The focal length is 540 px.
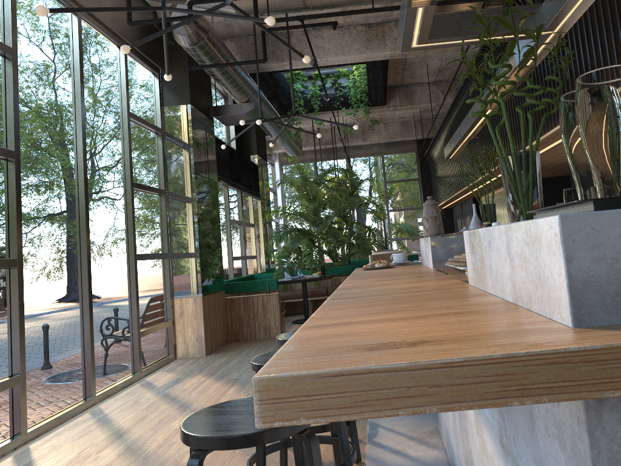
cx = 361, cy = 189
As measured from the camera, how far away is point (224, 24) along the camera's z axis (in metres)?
7.53

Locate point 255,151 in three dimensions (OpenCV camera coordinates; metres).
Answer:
(-2.21, -0.80, 11.14)

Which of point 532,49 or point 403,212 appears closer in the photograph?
point 532,49

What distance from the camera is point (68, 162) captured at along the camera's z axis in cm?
492

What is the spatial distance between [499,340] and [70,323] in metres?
4.96

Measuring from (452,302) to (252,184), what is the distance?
1024cm

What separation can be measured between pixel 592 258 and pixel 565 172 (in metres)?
8.11

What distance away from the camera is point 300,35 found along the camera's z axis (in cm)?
797

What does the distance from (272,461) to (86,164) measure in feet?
11.2

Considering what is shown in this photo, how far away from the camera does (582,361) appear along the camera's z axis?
1.94ft

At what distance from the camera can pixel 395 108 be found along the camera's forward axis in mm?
11187

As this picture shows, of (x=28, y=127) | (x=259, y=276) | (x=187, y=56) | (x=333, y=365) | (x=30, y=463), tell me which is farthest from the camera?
(x=259, y=276)

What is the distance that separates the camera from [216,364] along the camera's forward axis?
6.21 meters

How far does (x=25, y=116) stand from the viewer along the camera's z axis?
4.36m

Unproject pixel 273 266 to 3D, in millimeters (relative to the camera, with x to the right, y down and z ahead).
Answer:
(-1922, 1653, 11689)

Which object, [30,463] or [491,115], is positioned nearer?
[491,115]

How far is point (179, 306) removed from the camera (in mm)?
6880

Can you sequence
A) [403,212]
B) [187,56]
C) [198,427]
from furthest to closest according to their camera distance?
[403,212], [187,56], [198,427]

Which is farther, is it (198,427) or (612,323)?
(198,427)

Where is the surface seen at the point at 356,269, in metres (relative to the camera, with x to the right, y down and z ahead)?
(-0.03, 0.48, 3.27)

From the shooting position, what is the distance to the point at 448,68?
1043 centimetres

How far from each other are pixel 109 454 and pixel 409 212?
12076mm

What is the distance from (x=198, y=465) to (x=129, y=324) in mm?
4841
